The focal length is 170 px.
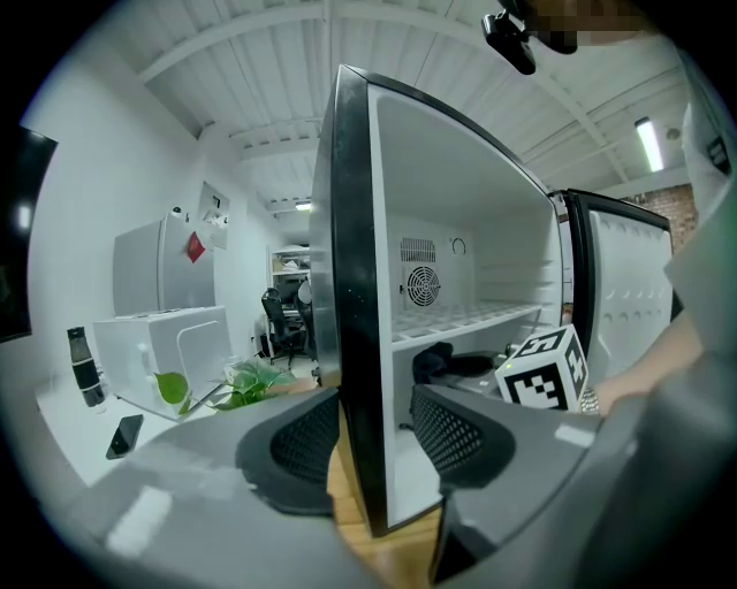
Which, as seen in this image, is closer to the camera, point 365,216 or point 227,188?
point 365,216

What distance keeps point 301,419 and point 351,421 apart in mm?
45

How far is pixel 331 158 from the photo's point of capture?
0.075m

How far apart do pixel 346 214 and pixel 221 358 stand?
639 mm

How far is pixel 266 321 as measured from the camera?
2501 millimetres

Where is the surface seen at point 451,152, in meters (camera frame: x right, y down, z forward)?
(0.081, -0.156, 0.142)

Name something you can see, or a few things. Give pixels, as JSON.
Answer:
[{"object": "white bench", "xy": [58, 433]}, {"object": "white appliance", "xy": [160, 357]}]

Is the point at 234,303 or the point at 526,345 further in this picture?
the point at 234,303

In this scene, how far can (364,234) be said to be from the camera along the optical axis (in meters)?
0.082

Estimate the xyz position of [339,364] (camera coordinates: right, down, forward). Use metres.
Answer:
(-0.018, 0.032, 0.082)

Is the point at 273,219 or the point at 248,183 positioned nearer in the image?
the point at 248,183

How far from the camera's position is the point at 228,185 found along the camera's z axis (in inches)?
57.65

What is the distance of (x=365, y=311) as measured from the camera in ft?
0.275

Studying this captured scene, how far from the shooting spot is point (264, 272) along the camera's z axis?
2.818 metres

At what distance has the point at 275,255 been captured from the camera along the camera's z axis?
3.068 meters

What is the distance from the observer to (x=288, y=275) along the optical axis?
3101mm

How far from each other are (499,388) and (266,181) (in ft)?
11.721

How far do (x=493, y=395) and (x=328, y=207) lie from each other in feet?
0.742
